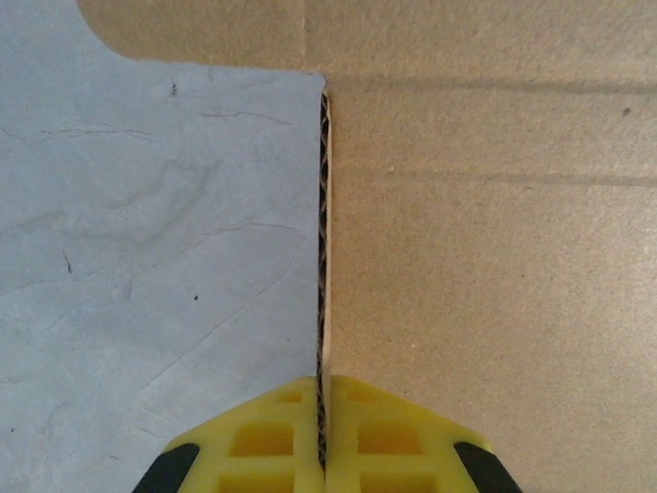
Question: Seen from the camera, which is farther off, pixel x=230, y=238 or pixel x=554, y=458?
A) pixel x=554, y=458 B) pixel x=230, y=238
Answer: B) pixel x=230, y=238

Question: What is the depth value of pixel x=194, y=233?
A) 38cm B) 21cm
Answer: B) 21cm

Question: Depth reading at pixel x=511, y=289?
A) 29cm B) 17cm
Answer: B) 17cm

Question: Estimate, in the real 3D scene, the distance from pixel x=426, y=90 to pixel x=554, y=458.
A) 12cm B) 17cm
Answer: B) 17cm

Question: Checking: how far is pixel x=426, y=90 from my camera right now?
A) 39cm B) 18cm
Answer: B) 18cm

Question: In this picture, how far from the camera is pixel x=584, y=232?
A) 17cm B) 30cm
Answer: A) 17cm

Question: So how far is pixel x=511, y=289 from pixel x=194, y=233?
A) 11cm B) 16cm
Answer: B) 16cm

